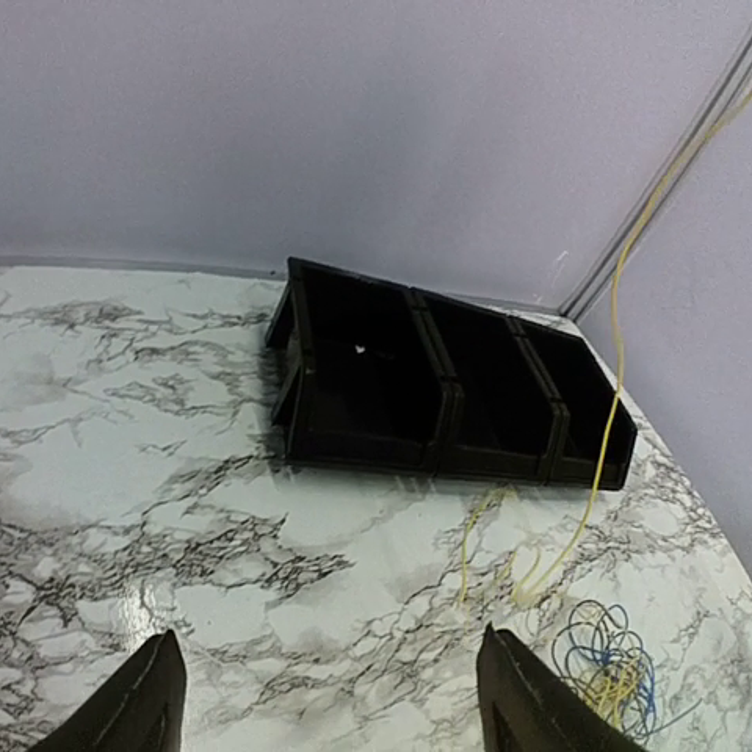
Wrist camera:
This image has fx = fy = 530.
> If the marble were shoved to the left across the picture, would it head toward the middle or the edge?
the edge
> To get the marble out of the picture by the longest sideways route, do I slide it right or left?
right
